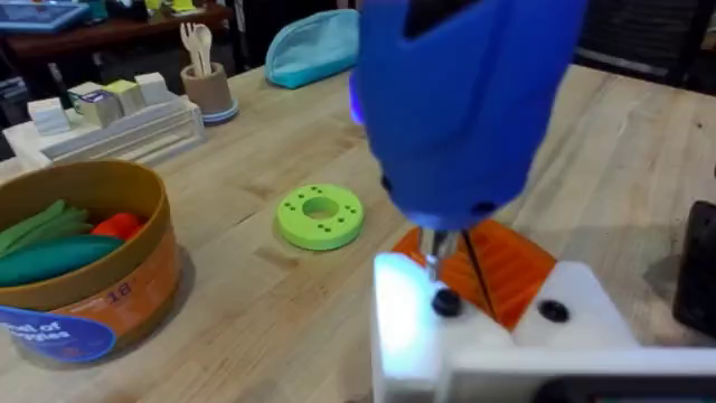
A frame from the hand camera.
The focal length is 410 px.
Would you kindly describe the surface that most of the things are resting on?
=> They are resting on a light wooden tabletop.
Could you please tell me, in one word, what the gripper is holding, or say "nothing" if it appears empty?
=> Nothing
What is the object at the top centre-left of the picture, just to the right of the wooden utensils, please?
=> A light-blue zippered pouch
What is the distance between the light-green pod seen at <34, 225> and the orange-brown bucket seen at <101, 279>, measured point to point (cm)? Tell me briefly.
=> Roughly 9.7 cm in a straight line.
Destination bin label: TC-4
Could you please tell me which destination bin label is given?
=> TC-4
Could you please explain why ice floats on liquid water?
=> Ice floats because water expands as it freezes, making ice less dense than liquid water.
